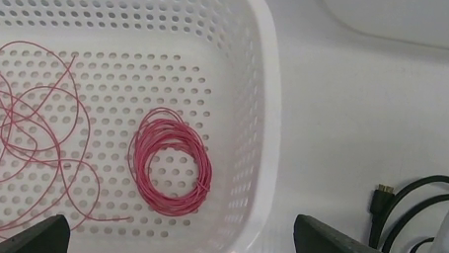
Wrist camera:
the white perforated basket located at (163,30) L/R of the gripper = left
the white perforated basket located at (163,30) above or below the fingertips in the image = above
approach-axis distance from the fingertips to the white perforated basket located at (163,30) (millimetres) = 244
